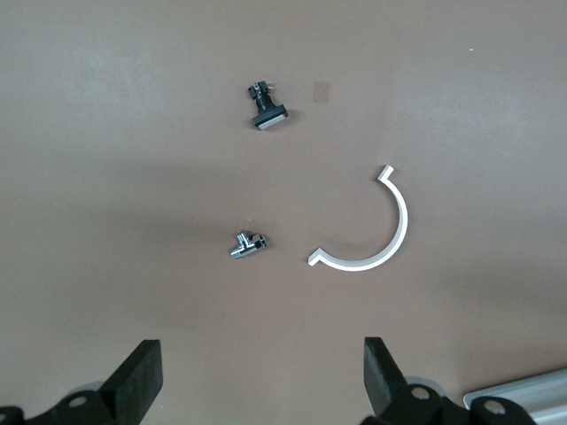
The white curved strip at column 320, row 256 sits 38.2 cm from the gripper's fingertips.
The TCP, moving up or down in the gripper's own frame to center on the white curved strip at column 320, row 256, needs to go 3.4 cm down.
